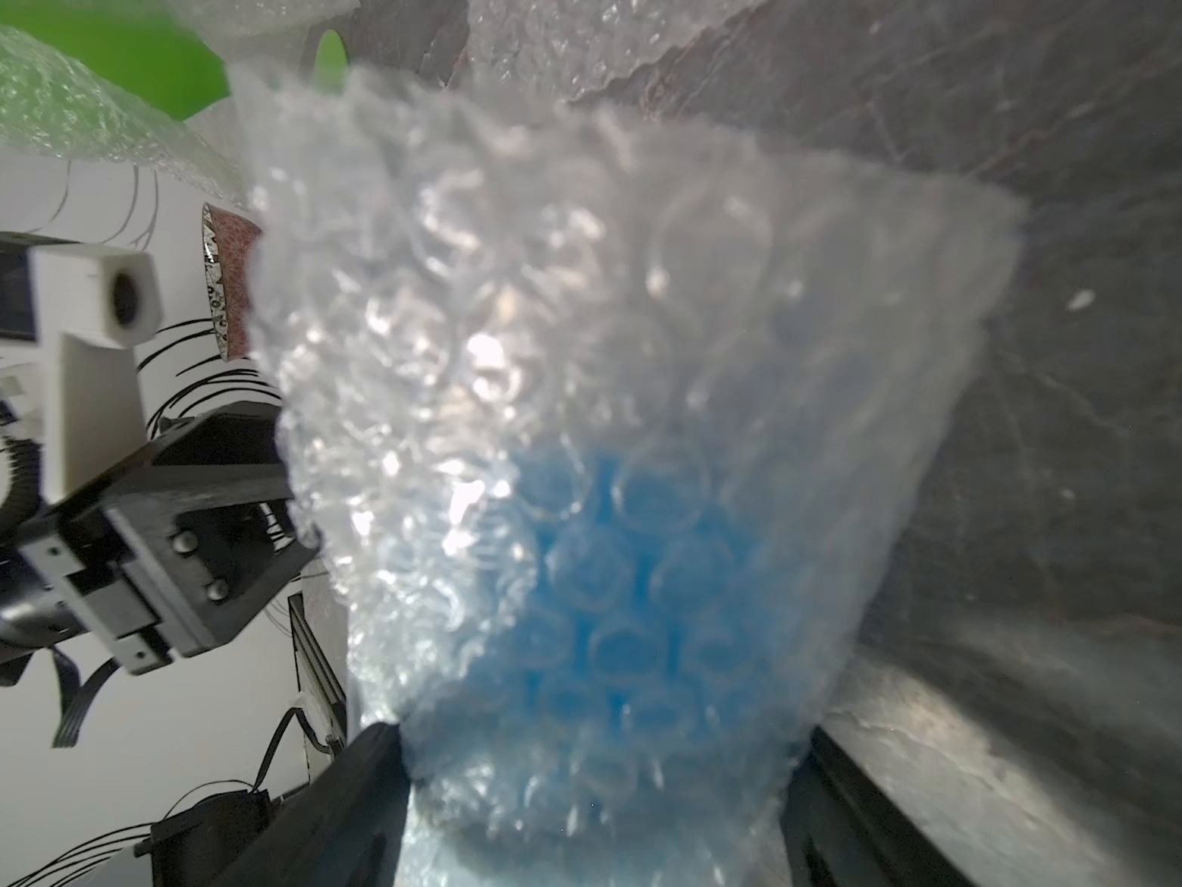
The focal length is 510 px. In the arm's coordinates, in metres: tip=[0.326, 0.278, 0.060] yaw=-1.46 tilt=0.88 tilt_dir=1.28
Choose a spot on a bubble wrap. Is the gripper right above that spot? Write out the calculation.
Bubble wrap: at (553, 45)
Spot straight below the gripper: (752, 642)
Gap right in the image ≈ -0.069 m
Gap up in the image ≈ 0.154 m
Image right, in the arm's axes = (cos(yaw), sin(yaw)) = (cos(-1.46), sin(-1.46)) = (0.111, -0.994)
Image up, in the arm's axes = (-sin(yaw), cos(yaw)) = (0.994, 0.111)
Move = gap right * image right + gap up * image up = -0.069 * (0.111, -0.994) + 0.154 * (0.994, 0.111) = (0.145, 0.086) m
New position = tip + move = (0.326, 0.278) + (0.145, 0.086) = (0.471, 0.364) m
Distance to move = sqrt(0.145^2 + 0.086^2) = 0.169 m
Lined up (within 0.02 m)? 0.169 >= 0.02, so no
